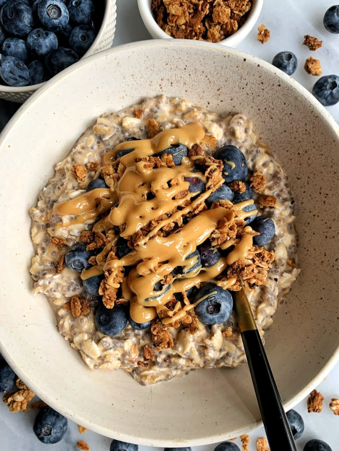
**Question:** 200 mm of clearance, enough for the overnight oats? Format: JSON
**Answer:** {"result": true}

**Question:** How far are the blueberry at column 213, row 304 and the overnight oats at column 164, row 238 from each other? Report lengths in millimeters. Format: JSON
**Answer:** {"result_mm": 35}

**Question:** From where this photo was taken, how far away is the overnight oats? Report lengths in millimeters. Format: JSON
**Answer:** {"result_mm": 256}

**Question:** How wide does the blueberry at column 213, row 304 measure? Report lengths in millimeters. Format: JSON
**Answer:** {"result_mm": 17}

